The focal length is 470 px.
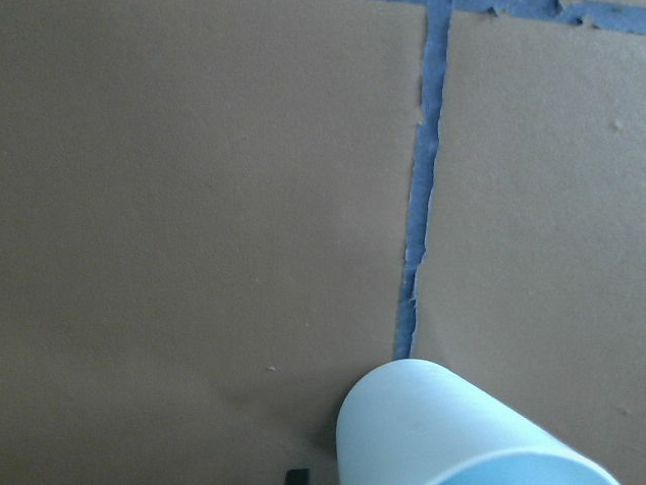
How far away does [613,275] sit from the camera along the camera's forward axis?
20.1 centimetres

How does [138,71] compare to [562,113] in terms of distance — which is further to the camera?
[562,113]

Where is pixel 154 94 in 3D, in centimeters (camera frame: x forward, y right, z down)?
(16.4, -5.8, -5.1)

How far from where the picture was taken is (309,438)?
0.19 metres

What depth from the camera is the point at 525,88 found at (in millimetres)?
184

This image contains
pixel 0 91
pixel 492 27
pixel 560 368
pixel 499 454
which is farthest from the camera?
pixel 560 368

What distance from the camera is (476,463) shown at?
0.11 m

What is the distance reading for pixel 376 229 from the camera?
7.21 inches

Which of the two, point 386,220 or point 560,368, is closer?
point 386,220

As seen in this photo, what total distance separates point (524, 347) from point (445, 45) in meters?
0.13

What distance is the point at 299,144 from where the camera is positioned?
0.17 metres

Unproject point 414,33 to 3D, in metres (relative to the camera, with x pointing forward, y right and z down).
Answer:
(0.174, 0.034, -0.077)

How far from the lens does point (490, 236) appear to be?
19.0cm

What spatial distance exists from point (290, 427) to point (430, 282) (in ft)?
0.26

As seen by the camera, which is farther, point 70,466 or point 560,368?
point 560,368

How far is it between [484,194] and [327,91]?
73mm

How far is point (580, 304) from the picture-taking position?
20.1cm

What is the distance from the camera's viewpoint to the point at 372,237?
183 millimetres

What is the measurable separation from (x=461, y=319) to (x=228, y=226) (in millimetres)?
100

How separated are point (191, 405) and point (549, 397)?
0.15 metres

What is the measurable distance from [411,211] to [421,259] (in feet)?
0.06

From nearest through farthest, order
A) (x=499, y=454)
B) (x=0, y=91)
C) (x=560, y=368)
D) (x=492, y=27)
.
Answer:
(x=499, y=454), (x=0, y=91), (x=492, y=27), (x=560, y=368)

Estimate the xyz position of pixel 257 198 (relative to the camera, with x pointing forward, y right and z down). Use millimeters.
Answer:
(175, -24, -16)
